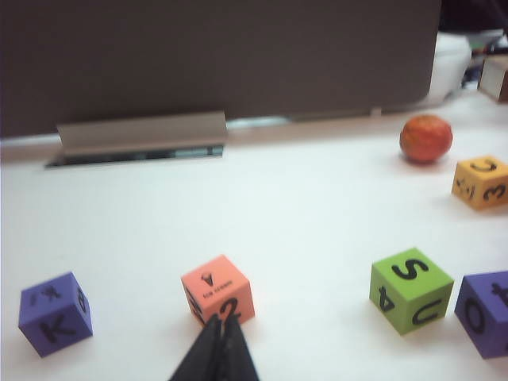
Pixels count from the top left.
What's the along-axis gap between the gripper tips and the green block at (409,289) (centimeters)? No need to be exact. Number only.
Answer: 17
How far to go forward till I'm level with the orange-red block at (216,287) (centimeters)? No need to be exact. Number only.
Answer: 18
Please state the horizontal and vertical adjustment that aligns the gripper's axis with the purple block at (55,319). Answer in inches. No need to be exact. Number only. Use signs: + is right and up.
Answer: (-7, -8)
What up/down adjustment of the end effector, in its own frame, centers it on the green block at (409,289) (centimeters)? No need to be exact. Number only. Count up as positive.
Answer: -16
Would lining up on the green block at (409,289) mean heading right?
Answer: Yes
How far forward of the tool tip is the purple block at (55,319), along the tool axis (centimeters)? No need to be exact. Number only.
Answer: 16
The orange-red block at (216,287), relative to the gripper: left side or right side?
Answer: left
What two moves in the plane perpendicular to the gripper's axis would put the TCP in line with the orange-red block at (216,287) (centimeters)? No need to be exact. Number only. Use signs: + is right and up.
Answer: (-4, -18)
